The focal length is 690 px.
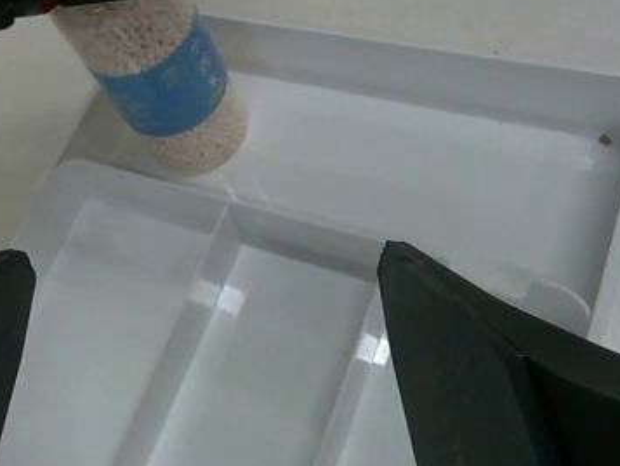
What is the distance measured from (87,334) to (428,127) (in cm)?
20.3

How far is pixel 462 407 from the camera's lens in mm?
103

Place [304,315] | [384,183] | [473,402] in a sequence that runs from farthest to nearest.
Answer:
[384,183]
[304,315]
[473,402]

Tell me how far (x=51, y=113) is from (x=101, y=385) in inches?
7.35

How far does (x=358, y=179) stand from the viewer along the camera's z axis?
1.153 ft

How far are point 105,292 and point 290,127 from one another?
0.13 meters

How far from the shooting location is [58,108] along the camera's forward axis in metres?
0.42

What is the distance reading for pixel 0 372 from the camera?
12.5 centimetres

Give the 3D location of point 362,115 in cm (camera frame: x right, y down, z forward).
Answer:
(2.7, -6.3, 36.8)

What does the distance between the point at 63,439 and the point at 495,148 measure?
0.25 metres

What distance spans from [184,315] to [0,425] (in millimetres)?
206

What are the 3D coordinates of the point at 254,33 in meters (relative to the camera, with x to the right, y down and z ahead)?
(-0.030, -0.109, 0.368)

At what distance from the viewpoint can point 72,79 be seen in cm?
42.9

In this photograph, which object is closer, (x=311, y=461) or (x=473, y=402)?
(x=473, y=402)

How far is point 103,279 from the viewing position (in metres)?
0.35

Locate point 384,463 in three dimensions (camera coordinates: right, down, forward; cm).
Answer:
(2.9, 9.3, 29.1)

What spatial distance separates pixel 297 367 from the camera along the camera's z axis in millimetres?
314

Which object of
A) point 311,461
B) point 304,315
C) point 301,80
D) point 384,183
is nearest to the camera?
point 311,461

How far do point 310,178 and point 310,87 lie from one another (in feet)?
0.19

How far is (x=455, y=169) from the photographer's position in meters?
0.34

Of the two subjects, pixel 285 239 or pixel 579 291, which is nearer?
pixel 579 291

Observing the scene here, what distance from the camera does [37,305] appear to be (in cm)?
35.6

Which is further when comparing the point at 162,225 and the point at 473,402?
the point at 162,225
